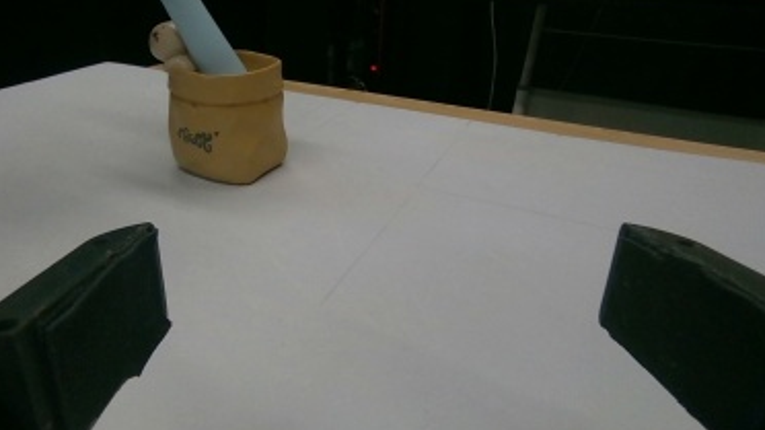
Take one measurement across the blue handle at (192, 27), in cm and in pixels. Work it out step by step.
Actual size ~ 2.2 cm
Edge pixels: (181, 35), (210, 16)
Size in the image = sqrt((210 - 181)**2 + (35 - 16)**2) = 35 px
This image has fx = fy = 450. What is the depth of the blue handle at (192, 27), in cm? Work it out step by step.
Distance from the camera = focal length * actual size / size in the image = 450 * 2.2 / 35 = 28.3 cm
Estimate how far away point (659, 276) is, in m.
0.076
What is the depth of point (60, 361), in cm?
5.9
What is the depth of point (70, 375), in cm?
6.1
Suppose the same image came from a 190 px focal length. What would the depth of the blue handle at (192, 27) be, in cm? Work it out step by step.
Distance from the camera = focal length * actual size / size in the image = 190 * 2.2 / 35 = 11.9 cm
